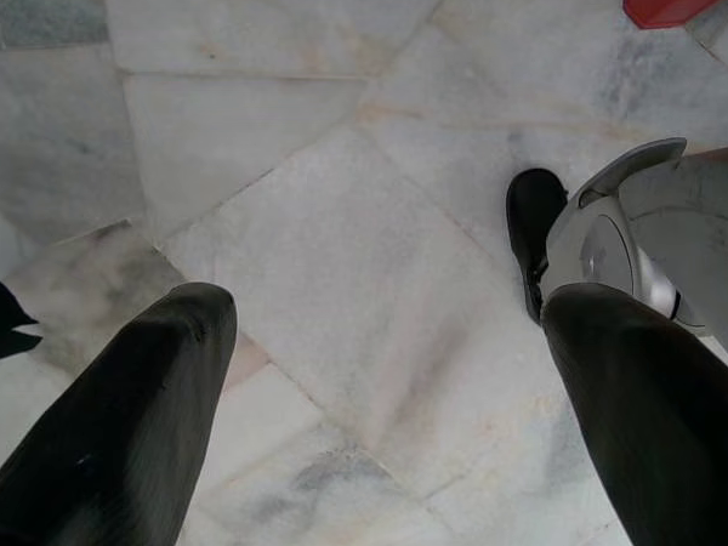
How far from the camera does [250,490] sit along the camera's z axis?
0.724m

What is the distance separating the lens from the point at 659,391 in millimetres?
67

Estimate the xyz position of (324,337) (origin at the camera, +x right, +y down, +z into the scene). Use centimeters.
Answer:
(-5.3, 8.6, 65.9)

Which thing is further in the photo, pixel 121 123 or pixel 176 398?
pixel 121 123

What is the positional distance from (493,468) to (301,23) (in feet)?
2.022

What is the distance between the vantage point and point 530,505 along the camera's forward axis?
0.661 meters

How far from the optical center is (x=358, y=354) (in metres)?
0.656

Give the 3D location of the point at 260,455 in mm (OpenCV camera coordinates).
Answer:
(-150, 264, 709)

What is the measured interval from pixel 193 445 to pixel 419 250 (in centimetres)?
55.1

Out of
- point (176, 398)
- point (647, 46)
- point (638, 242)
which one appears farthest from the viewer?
point (647, 46)

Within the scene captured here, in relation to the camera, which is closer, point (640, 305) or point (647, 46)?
point (640, 305)

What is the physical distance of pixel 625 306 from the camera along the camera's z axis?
0.282ft

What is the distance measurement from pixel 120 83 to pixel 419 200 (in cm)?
41.9

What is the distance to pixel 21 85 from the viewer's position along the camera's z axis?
2.187 feet

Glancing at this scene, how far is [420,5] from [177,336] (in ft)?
1.932

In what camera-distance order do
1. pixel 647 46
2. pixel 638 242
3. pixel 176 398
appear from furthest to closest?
pixel 647 46 > pixel 638 242 > pixel 176 398

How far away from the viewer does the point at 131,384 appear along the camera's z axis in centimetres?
6.3

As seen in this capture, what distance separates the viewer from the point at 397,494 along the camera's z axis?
2.253ft

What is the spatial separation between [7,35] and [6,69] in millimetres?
44

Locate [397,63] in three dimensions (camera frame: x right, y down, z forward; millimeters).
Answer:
(39, -246, 578)

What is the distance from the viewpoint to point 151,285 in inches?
27.09

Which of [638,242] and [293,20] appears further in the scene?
[293,20]

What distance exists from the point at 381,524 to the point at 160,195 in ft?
1.810
